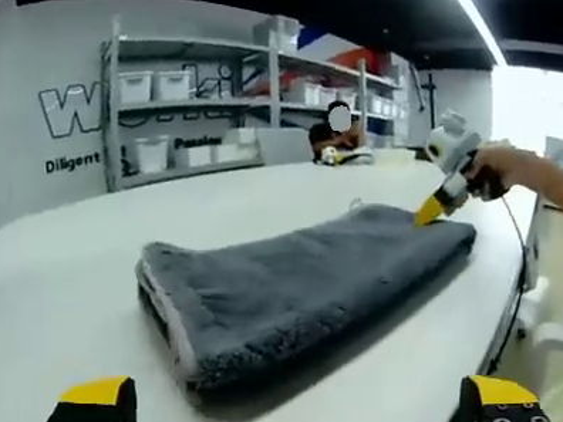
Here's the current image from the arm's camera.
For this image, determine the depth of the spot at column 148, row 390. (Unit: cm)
14.7 cm
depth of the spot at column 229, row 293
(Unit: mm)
208 mm
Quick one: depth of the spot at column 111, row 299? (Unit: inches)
10.2 in
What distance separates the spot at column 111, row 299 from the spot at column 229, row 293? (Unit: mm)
146 mm
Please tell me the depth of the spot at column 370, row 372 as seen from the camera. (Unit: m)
0.159 m
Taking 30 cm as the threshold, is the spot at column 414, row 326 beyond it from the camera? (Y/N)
N
